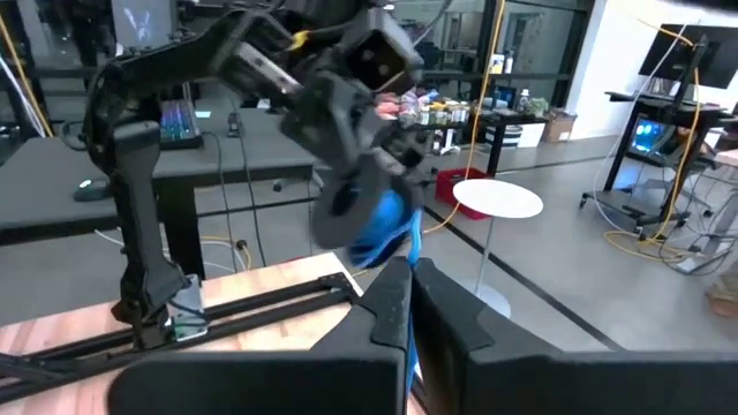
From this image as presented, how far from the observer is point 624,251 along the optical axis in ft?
8.592

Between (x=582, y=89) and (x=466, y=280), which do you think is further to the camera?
(x=582, y=89)

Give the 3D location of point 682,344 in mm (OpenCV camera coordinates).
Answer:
(1536, 681, 1853)

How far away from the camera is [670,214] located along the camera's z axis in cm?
276.9

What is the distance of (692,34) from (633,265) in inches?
67.51

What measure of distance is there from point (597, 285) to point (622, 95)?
1.539 metres

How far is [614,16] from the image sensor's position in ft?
13.909

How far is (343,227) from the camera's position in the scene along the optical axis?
22.0 cm

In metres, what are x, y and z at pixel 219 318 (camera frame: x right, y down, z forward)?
(-0.301, 0.211, 0.711)

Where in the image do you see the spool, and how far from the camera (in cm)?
(371, 223), 21.0 cm

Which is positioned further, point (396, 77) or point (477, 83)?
point (477, 83)

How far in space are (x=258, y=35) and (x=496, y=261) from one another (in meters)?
2.351

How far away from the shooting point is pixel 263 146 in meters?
1.010

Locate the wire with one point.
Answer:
(412, 241)

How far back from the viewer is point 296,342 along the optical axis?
684 mm

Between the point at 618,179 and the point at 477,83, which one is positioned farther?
the point at 477,83

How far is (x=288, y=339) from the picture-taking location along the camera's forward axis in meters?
0.688

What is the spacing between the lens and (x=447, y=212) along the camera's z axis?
2950 millimetres

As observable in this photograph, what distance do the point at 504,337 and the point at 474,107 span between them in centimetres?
265.9
